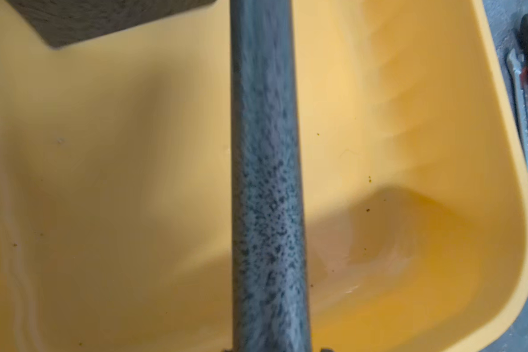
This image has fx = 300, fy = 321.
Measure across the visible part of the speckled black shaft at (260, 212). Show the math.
Actual span ≈ 1.9 cm
Edge pixels: (232, 213), (303, 211)
Span in the image = sqrt((303 - 232)^2 + (213 - 211)^2) = 71 px
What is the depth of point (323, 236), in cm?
18.4
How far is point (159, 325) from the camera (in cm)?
14.9
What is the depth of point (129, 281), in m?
0.147
